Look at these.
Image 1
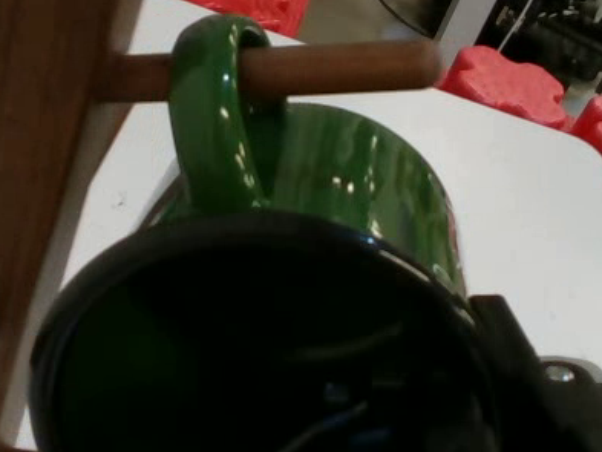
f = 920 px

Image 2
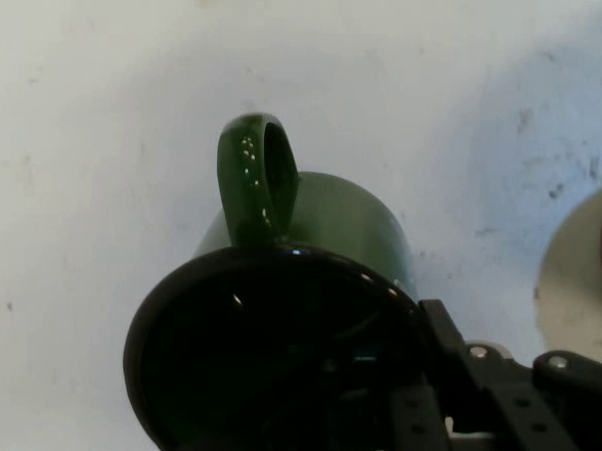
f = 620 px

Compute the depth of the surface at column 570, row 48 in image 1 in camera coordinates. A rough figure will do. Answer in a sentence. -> The surface at column 570, row 48 in image 1 is at a depth of 81in.
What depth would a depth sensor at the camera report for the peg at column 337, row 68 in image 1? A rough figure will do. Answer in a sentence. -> From where the picture was taken, the peg at column 337, row 68 in image 1 is about 6in away.
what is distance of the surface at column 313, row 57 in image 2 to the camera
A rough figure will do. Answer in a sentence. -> The camera sees the surface at column 313, row 57 in image 2 at a depth of 11in.
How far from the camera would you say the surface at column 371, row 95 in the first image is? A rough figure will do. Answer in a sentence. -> In camera coordinates, the surface at column 371, row 95 in the first image has a depth of 30in.
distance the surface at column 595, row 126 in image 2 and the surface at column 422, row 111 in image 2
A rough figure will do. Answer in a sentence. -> Between the surface at column 595, row 126 in image 2 and the surface at column 422, row 111 in image 2, the distance is 3in.
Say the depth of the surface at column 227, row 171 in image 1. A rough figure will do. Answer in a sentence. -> The range from the camera to the surface at column 227, row 171 in image 1 is 6in.
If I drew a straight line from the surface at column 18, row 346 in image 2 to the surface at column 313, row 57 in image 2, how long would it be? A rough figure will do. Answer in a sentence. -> A straight line from the surface at column 18, row 346 in image 2 to the surface at column 313, row 57 in image 2 would be 8in long.
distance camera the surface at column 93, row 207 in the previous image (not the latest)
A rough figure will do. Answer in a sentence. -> The estimated depth of the surface at column 93, row 207 in the previous image (not the latest) from the camera is 22in.
